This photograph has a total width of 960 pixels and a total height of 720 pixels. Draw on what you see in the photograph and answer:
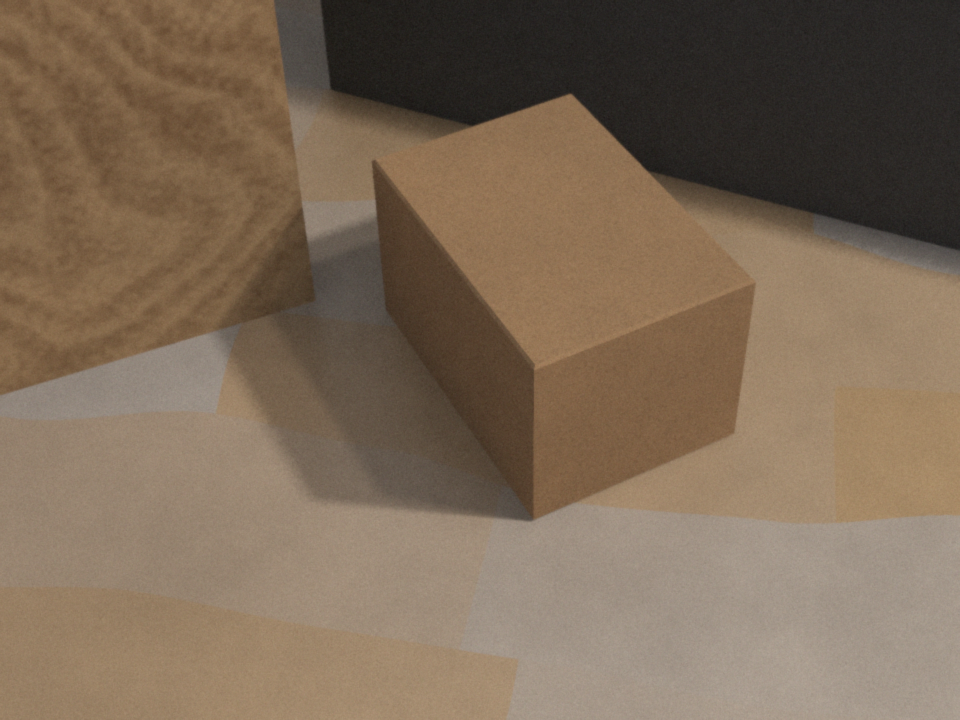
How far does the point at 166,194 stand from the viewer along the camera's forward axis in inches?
16.24

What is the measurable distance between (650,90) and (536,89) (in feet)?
0.13

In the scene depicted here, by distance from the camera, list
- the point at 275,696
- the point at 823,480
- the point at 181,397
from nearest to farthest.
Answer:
the point at 275,696
the point at 823,480
the point at 181,397

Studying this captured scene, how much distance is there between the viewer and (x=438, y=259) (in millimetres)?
393

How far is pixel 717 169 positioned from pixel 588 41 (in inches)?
2.33

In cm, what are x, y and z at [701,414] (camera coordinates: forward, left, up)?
(40.4, -5.9, -1.5)

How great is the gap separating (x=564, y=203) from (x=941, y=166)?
0.422 feet

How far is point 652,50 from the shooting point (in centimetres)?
46.9

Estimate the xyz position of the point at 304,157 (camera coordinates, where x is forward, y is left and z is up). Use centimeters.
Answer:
(51.1, 6.0, 6.9)

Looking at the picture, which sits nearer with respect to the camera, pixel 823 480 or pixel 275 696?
pixel 275 696

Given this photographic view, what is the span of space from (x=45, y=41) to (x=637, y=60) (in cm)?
18.9

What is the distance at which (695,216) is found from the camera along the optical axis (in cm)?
48.5

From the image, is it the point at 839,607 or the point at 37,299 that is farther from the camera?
the point at 37,299

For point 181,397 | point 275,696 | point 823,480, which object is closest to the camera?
point 275,696

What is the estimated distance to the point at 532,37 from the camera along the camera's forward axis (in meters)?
0.48

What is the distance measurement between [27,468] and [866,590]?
0.23 meters

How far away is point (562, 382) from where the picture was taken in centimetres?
36.6

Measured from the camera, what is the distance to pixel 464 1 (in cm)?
48.7

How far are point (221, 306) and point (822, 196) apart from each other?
0.628ft

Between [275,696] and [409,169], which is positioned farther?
[409,169]

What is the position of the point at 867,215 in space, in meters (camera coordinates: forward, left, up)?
(0.476, -0.122, 0.046)

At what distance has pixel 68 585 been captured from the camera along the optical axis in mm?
388

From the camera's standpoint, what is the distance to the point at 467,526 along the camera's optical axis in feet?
1.31
